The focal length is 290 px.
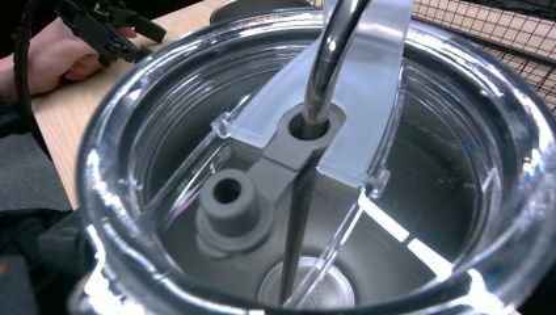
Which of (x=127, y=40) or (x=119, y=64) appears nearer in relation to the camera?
(x=127, y=40)

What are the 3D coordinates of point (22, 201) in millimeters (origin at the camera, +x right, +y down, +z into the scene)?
(-1045, 182, 1162)

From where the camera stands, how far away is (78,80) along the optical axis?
1.254ft

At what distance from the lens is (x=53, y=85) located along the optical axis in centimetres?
35.6

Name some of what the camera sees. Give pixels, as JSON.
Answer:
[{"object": "metal straw", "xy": [328, 59]}]

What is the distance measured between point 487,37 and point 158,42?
1.543ft

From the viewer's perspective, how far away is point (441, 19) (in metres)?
0.425

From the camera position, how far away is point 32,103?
1.168 ft

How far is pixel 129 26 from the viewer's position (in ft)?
1.310

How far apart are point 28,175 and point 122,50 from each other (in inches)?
52.06

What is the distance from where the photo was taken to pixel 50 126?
0.322 m

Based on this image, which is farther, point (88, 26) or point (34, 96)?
point (34, 96)

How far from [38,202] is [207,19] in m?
1.161

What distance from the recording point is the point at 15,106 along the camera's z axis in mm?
330

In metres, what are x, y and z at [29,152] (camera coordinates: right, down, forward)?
(-1.186, -0.020, 1.353)

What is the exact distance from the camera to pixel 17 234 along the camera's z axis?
285mm
